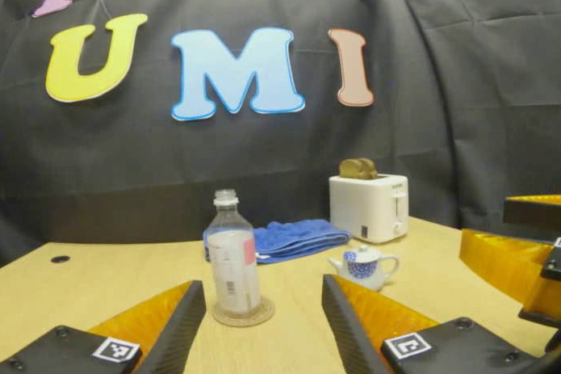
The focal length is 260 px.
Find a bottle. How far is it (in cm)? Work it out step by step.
Pixel: (232, 236)
Opposite edges: (210, 255), (255, 249)
Size in pixels = √((255 - 210)² + (255 - 249)²) = 45 px
Actual size ≈ 5.2 cm
Depth = focal length · actual size / size in pixels = 260 · 5.2 / 45 = 30.0 cm
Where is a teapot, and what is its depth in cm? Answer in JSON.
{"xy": [361, 268], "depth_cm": 30.5}
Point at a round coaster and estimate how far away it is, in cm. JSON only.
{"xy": [224, 317], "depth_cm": 28.6}
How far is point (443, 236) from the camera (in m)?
0.472
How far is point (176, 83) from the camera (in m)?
0.656
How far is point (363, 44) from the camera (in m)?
0.733
